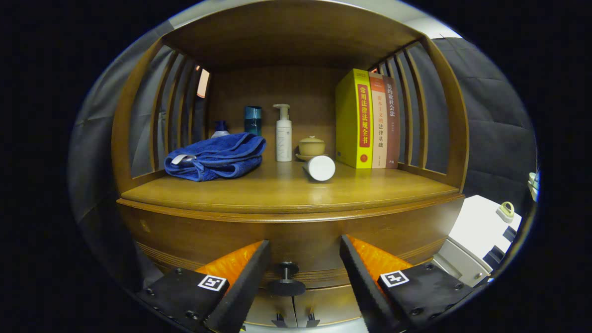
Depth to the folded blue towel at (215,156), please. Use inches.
About 10 in
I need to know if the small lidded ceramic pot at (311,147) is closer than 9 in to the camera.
No
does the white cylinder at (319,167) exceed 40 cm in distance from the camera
No
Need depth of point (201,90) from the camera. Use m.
About 0.43 m
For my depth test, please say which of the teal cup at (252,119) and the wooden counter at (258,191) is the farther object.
The teal cup
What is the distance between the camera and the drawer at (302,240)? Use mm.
About 148 mm
